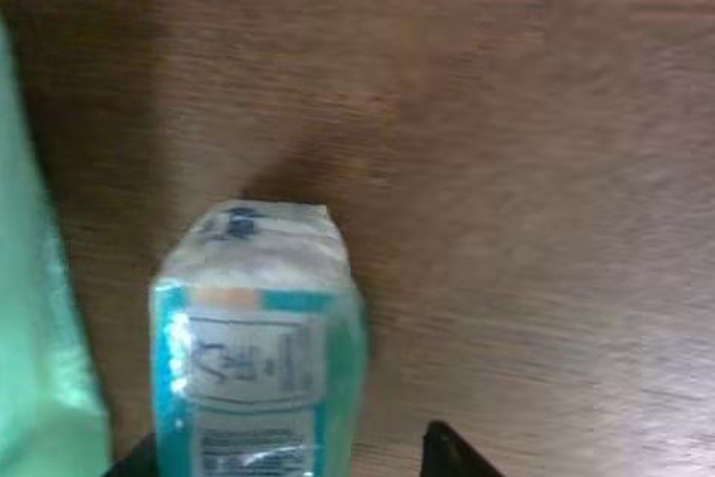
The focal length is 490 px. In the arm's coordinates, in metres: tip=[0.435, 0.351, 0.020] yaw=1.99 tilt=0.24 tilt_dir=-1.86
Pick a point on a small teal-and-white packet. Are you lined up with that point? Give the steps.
Small teal-and-white packet: pixel (257, 360)
Spot straight below the gripper: (296, 448)
Error right in the picture ≈ -0.001 m
Error up in the picture ≈ 0.029 m
Picture right, in the arm's axes = (cos(yaw), sin(yaw)) = (cos(1.99), sin(1.99)) = (-0.407, 0.913)
Picture up, in the arm's axes = (-sin(yaw), cos(yaw)) = (-0.913, -0.407)
Move = error right · picture right + error up · picture up = -0.001 · (-0.407, 0.913) + 0.029 · (-0.913, -0.407) = (-0.026, -0.013) m
Target = tip + move = (0.435, 0.351) + (-0.026, -0.013) = (0.409, 0.338) m
Distance to move = √((-0.026)² + (-0.013)²) = 0.029 m
Lined up (within 0.02 m)? 0.029 ≥ 0.02, so no
